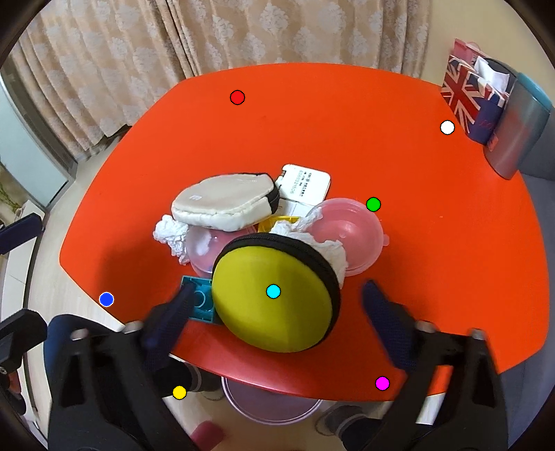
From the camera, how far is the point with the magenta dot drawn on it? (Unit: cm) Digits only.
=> 10.7
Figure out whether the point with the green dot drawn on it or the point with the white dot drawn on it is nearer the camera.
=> point with the green dot drawn on it
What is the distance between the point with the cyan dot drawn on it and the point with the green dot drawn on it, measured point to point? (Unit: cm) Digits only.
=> 12.8
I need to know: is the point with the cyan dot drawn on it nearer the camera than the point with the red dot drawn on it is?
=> yes
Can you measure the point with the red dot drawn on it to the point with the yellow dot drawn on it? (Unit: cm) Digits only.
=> 58.5
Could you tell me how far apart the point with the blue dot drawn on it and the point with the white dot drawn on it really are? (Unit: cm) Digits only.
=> 50.5
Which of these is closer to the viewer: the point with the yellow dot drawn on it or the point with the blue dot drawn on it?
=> point with the blue dot drawn on it
